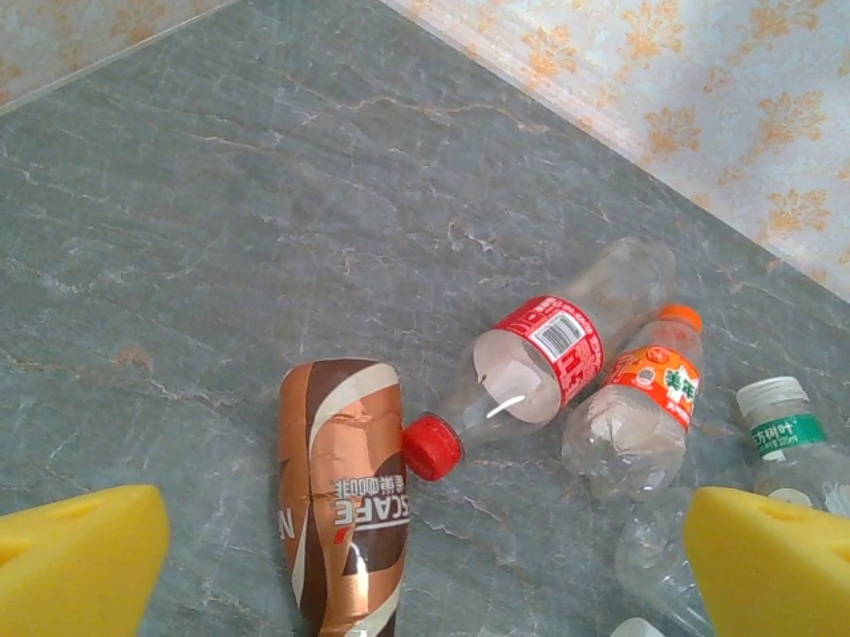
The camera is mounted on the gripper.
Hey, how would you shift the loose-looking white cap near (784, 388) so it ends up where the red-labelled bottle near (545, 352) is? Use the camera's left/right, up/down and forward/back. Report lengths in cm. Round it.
left: 18 centimetres, up: 3 centimetres and back: 7 centimetres
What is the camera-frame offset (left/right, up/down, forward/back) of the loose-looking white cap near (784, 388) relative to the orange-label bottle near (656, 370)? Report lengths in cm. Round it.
right: 11 centimetres, down: 2 centimetres and forward: 5 centimetres
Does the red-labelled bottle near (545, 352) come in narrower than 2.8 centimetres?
no
